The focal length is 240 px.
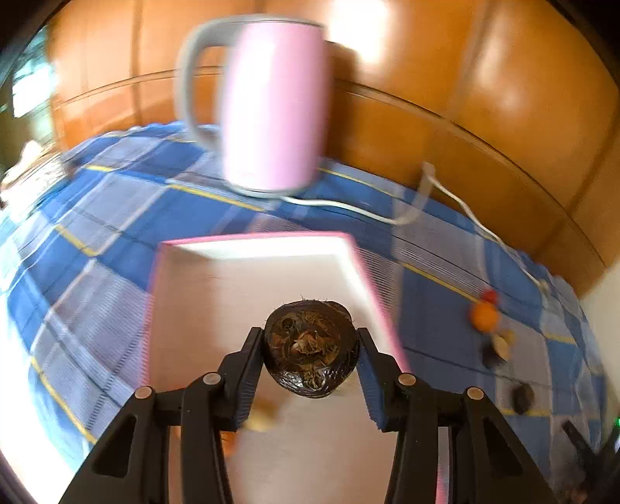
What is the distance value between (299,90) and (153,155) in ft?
1.075

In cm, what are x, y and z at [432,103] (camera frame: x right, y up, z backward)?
(21.2, 28.3, -29.0)

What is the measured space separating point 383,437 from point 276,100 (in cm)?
33.4

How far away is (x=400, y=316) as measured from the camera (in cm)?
22.7

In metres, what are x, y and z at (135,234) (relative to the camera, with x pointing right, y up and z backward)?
(-0.212, 0.044, -0.233)

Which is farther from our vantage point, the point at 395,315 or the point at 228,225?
the point at 228,225

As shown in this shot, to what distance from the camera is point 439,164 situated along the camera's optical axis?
363mm

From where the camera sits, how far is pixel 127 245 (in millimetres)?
221

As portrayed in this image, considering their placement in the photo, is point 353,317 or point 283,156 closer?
point 353,317

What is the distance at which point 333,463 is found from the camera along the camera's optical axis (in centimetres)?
13.1

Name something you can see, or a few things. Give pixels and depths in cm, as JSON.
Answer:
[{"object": "pink-rimmed white tray", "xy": [251, 271], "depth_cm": 22.3}, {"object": "red fruit", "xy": [490, 296], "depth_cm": 25.7}, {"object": "pink kettle", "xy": [271, 108], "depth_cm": 21.5}, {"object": "dark brown round fruit", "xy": [310, 351], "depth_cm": 9.3}]

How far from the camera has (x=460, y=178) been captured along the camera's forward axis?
36.3 cm

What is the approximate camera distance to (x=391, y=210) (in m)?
0.339

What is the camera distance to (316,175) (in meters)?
0.334

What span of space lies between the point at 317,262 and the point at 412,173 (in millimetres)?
298

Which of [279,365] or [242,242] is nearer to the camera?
[279,365]

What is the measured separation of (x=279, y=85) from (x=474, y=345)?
0.368 m

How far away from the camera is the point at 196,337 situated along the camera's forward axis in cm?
17.4
